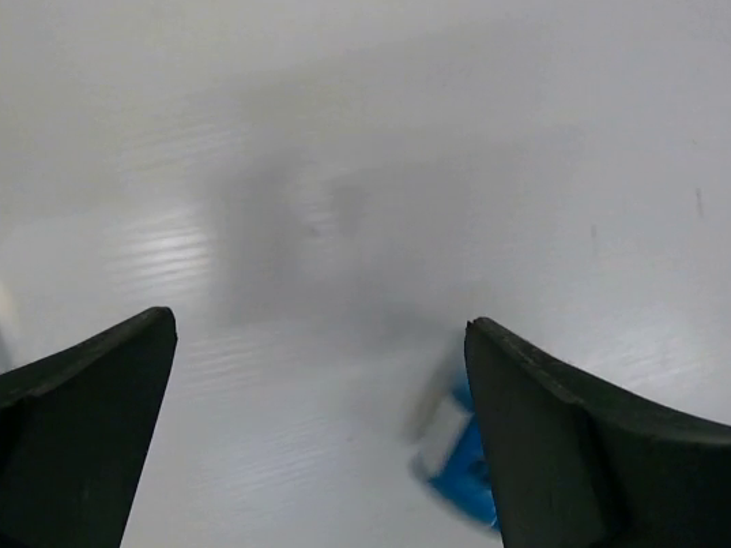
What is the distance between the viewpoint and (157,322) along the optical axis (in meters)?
0.135

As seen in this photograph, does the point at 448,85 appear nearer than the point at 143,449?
No

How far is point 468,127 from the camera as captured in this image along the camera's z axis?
0.275m

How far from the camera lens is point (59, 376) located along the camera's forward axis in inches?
3.59

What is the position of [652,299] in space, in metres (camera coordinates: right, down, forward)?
(0.162, 0.014, 0.308)

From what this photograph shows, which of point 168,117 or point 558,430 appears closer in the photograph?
point 558,430

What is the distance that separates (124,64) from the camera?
244 millimetres

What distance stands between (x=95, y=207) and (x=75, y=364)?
18.0cm

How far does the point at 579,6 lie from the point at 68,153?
26.4 cm

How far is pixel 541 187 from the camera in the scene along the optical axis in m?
0.286

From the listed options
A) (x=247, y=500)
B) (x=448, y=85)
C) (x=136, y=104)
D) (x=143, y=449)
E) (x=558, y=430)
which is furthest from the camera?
(x=247, y=500)

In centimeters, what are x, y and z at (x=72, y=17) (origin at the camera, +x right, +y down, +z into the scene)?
(-13.6, -11.9, 23.7)

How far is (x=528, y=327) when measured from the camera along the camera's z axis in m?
0.299

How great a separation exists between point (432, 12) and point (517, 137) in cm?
7.6

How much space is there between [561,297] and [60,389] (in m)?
0.264

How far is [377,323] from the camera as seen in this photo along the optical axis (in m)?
0.285

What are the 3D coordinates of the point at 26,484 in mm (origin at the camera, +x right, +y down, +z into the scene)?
(-52, 32, 79)

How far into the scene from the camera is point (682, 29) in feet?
0.931

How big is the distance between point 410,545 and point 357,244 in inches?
7.02

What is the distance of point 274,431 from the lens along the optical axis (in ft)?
0.942

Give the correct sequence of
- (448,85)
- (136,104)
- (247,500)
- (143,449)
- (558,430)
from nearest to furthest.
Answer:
(558,430), (143,449), (136,104), (448,85), (247,500)

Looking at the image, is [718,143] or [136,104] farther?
[718,143]

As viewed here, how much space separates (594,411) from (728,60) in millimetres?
296
